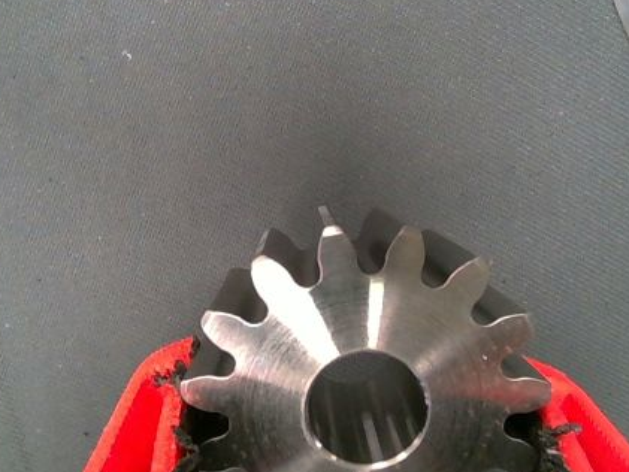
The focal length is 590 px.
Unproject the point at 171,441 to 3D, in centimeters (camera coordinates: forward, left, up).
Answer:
(7.0, 1.7, -2.5)

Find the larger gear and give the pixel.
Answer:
(371, 368)

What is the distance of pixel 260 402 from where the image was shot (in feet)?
0.24

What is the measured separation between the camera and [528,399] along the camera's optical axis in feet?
0.25

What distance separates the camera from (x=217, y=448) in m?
0.08

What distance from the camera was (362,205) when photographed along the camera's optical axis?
0.14 metres

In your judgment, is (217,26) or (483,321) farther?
(217,26)

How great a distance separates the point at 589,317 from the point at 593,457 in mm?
87

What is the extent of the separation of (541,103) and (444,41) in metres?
0.03

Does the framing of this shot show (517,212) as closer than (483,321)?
No

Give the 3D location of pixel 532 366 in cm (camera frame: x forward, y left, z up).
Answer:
(8.0, -3.0, -1.8)

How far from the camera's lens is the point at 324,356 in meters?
0.07

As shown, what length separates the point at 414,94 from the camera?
13.8cm

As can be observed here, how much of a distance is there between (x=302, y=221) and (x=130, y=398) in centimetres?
7.3

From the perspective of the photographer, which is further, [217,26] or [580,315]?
[580,315]

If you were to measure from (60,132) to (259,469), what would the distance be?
94mm

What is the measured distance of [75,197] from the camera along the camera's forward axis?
13.6cm

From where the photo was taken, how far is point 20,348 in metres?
0.14
